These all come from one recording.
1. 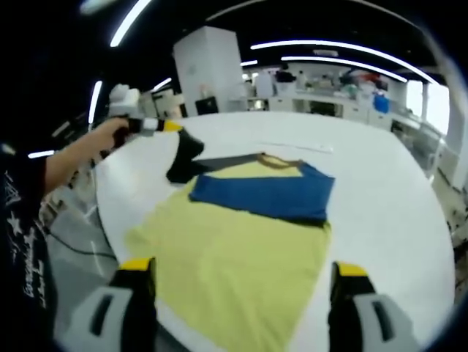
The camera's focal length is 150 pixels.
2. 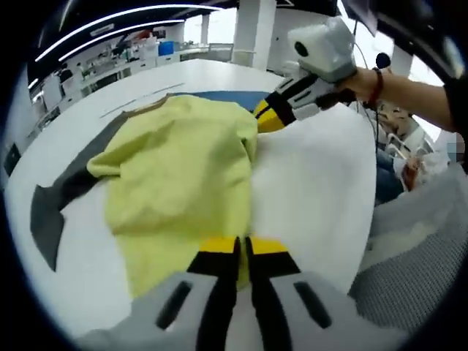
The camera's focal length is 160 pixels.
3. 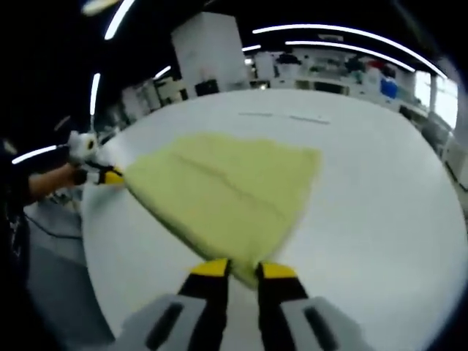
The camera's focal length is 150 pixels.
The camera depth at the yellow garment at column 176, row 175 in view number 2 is 0.142 m.
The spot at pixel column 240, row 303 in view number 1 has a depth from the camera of 0.158 m.
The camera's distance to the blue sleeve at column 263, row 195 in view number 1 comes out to 0.312 m.
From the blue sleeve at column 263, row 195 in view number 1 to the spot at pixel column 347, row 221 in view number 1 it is 0.174 m.
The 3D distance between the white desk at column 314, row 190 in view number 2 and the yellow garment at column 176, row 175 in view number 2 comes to 0.158 m.
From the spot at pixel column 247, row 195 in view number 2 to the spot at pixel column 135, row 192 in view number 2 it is 0.118 m.
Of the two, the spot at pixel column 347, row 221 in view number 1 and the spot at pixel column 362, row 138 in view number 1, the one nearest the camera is the spot at pixel column 347, row 221 in view number 1.
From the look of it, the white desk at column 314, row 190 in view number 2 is 0.173 m from the camera.
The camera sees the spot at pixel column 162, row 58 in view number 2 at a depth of 1.565 m.
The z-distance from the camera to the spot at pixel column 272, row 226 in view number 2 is 0.139 m.
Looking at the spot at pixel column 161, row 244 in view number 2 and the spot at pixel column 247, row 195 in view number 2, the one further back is the spot at pixel column 247, row 195 in view number 2.
